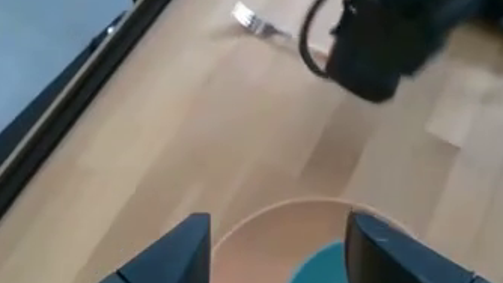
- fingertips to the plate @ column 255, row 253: 37.4 cm.
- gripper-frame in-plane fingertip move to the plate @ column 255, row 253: 0.7 cm right / 19.8 cm down.
